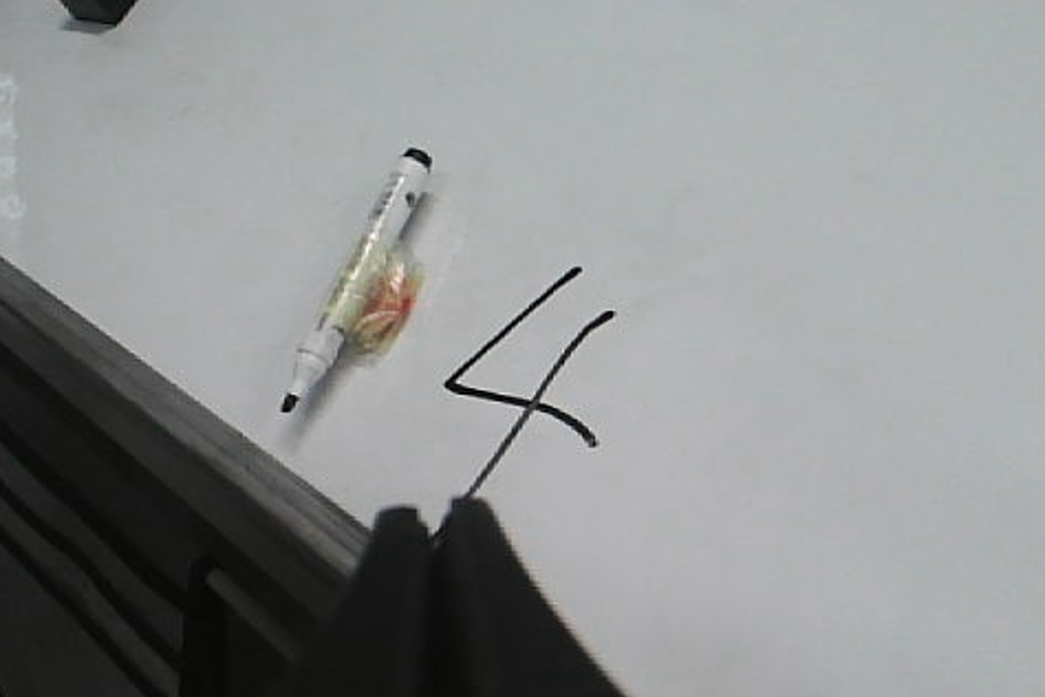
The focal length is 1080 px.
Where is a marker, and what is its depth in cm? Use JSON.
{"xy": [402, 192], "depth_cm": 45.8}
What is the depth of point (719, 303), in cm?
38.7
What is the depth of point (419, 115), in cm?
52.0
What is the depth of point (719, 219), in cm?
40.7
